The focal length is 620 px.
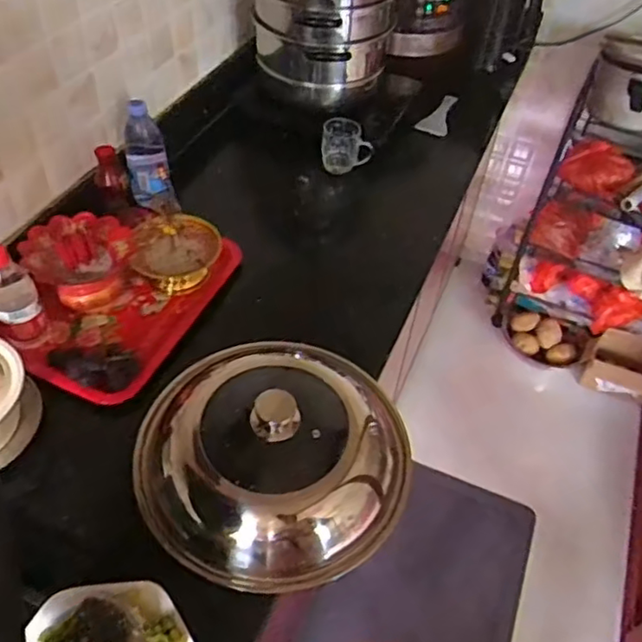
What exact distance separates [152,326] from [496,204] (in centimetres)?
167.5

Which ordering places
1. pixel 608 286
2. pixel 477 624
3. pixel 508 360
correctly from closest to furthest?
pixel 477 624, pixel 608 286, pixel 508 360

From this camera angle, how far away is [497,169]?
7.231 feet

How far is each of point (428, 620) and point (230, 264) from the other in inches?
45.42

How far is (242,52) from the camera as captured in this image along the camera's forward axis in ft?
4.38

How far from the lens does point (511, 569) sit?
161.5 cm

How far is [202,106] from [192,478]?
96.8cm

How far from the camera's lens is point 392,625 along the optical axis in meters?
1.63

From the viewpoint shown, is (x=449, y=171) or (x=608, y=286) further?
(x=608, y=286)

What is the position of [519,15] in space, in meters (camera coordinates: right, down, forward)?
(0.488, -0.752, 1.512)

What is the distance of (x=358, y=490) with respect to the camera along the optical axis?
84.8 centimetres

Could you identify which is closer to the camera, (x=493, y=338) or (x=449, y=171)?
(x=449, y=171)

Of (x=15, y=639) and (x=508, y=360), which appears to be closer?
(x=15, y=639)

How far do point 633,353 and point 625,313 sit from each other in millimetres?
162

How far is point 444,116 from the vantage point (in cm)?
143.3

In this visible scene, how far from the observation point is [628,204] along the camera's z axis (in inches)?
69.15

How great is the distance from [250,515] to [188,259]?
0.43m

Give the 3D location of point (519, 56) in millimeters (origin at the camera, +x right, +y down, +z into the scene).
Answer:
(524, -697, 1624)

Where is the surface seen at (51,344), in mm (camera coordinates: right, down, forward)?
(-412, 36, 940)

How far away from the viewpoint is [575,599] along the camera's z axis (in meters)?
1.84

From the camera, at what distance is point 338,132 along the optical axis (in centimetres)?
126.1

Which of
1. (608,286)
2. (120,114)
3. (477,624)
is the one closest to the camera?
(120,114)

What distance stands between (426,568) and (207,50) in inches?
55.26
